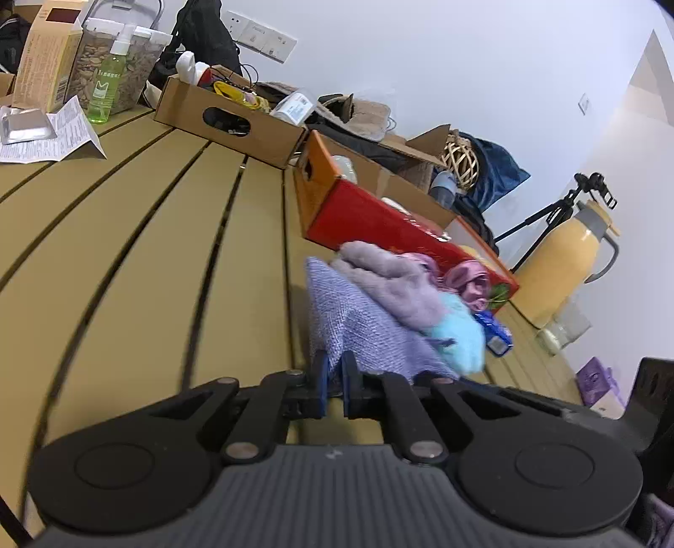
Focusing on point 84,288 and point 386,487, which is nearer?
point 386,487

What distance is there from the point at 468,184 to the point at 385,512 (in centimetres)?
107.5

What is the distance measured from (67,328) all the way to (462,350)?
0.28m

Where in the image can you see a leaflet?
(57, 142)

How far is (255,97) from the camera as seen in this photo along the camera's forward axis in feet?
1.32

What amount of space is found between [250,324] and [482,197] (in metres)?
0.99

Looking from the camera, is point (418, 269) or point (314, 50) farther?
point (314, 50)

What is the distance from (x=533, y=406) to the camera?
76 millimetres

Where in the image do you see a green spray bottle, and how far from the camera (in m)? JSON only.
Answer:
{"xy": [108, 84], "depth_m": 0.233}

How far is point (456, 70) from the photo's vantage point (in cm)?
85.4

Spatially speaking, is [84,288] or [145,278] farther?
[145,278]

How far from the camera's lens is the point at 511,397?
8.3 centimetres

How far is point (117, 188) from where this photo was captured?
7.92 inches

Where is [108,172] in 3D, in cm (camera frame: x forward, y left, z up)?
(20.8, 19.6, 9.4)

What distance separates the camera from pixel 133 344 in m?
0.13

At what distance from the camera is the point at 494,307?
16.07 inches

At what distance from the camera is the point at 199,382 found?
0.13 meters

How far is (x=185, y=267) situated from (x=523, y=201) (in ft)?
4.84

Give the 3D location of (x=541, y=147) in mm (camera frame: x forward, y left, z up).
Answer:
(1070, -903, 588)

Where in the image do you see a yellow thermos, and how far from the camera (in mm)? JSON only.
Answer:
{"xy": [569, 265], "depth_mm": 520}

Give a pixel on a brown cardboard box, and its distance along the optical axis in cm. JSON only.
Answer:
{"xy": [236, 122], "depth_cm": 37.9}
